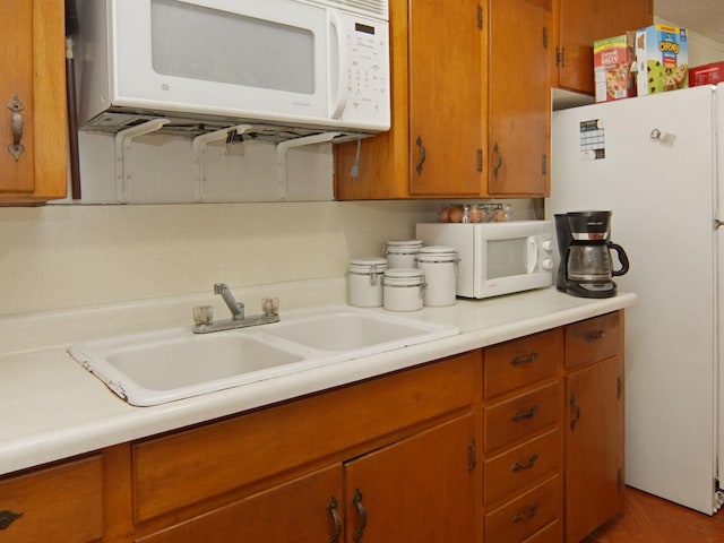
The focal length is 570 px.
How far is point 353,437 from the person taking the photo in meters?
1.30

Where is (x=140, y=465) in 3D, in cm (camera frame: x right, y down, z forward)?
(-39, 34, 100)

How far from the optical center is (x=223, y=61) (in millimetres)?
1382

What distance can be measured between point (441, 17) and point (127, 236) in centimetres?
121

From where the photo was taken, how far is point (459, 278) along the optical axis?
6.87 feet

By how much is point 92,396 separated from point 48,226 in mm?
602

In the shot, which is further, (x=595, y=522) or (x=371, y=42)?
(x=595, y=522)

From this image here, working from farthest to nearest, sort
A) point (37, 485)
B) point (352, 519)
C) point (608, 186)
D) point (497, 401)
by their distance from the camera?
point (608, 186) > point (497, 401) > point (352, 519) > point (37, 485)

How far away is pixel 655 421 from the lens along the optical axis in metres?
2.38

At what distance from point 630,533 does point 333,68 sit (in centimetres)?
201

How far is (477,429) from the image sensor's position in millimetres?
1618

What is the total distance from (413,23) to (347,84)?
1.20 feet

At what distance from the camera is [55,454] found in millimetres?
896

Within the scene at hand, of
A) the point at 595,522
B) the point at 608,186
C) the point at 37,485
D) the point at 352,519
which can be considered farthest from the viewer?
the point at 608,186

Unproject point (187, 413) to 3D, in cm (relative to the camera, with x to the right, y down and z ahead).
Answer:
(-31, 25, 102)

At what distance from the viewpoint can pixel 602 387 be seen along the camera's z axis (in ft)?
6.88

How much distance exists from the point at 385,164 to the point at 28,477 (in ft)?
4.28

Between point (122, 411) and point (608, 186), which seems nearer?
point (122, 411)

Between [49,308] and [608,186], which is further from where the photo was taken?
[608,186]

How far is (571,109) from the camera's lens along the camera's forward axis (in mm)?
2553

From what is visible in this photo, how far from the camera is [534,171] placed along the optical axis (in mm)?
2260

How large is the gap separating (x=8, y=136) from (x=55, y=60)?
0.19 m

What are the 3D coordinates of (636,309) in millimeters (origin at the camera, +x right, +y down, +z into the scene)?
(1161, 160, 2426)
